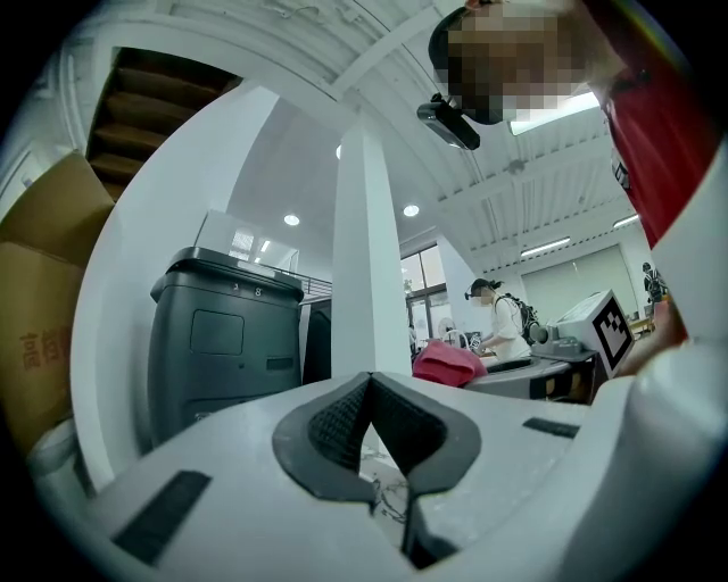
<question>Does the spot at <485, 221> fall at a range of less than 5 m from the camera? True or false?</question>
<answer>true</answer>
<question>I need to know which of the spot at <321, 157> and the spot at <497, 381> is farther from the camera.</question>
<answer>The more distant is the spot at <321, 157>.</answer>
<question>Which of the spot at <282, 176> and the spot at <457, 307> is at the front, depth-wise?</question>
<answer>Pretty sure it's the spot at <282, 176>.</answer>
